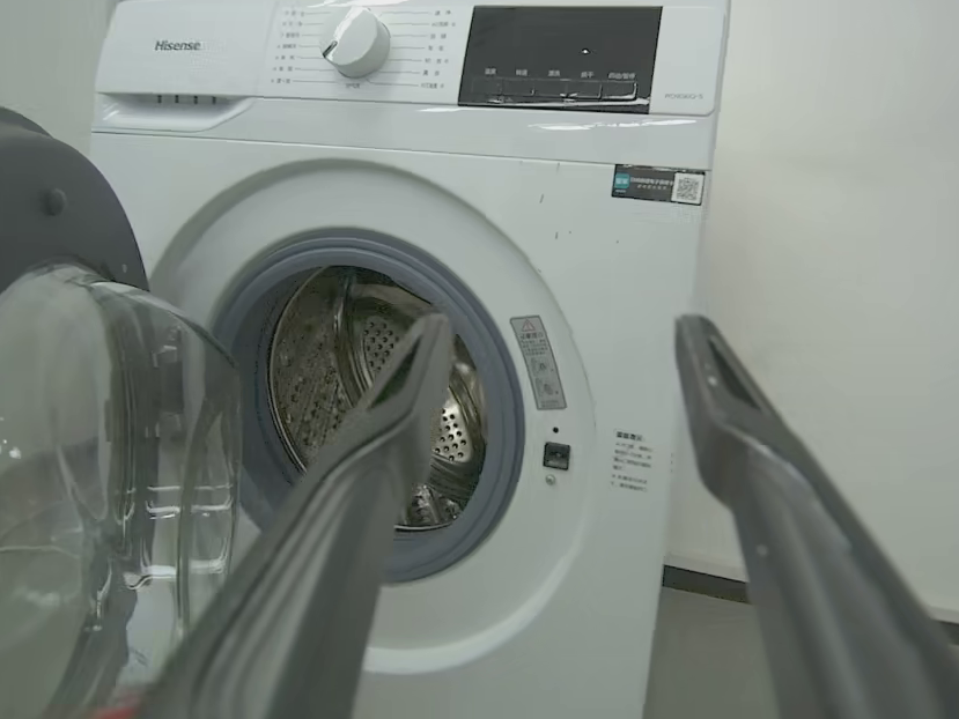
### which way does the white dial move in the image to get to the white washing machine located at (388, 157), up or down?
Down

### Does the white dial measure more than 10 cm in width?
No

